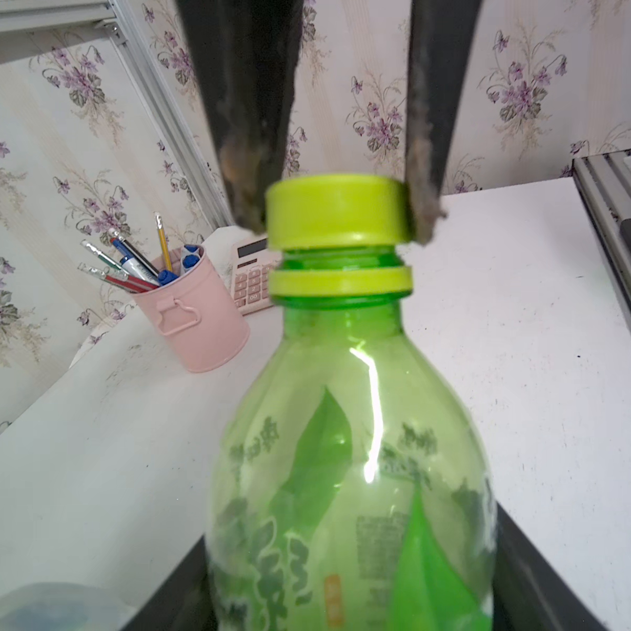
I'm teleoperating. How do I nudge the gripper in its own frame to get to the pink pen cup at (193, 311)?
Left by 18.5 cm, down by 8.5 cm, forward by 28.1 cm

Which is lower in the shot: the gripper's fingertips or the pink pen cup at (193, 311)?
The gripper's fingertips

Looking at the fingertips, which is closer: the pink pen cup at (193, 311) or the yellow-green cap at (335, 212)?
The yellow-green cap

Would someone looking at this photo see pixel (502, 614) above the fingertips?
No

